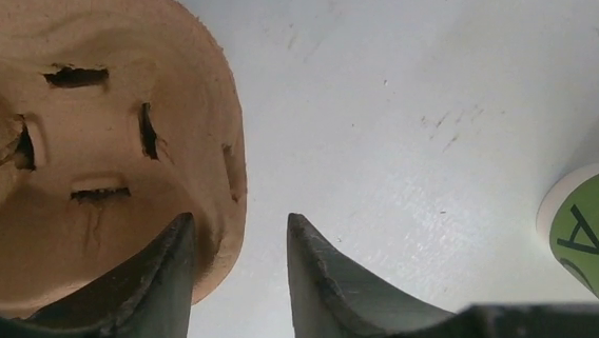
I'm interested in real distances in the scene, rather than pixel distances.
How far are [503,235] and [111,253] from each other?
0.228 meters

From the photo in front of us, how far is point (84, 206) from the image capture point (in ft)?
0.524

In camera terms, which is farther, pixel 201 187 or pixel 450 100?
pixel 450 100

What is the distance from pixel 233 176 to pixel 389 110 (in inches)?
4.69

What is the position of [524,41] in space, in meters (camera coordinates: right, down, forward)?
(0.110, -0.063, 0.237)

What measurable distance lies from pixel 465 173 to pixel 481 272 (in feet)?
0.235

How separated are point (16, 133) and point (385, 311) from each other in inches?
5.59

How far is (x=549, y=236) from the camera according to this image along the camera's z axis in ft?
0.903

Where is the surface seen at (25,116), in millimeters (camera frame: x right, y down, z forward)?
(-98, -19, 151)

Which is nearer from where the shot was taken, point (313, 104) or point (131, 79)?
point (131, 79)

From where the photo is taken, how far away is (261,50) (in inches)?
8.05

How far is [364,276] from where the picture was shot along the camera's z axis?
94mm

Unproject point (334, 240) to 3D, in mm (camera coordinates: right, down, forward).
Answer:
(19, 40, 255)

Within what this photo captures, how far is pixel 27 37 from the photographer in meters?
0.110

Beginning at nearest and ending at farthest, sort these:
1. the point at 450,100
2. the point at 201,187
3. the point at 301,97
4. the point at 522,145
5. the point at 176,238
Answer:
the point at 176,238 → the point at 201,187 → the point at 301,97 → the point at 450,100 → the point at 522,145

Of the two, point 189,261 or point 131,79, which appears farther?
point 131,79

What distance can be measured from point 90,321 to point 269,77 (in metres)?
0.163

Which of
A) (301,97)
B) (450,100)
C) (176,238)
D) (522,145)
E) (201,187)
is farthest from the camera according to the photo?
(522,145)

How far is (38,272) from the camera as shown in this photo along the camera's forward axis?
141 millimetres

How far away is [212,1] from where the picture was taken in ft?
0.627

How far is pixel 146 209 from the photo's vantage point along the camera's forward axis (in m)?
0.164

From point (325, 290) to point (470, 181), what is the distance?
7.84 inches

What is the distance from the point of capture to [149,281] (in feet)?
0.279
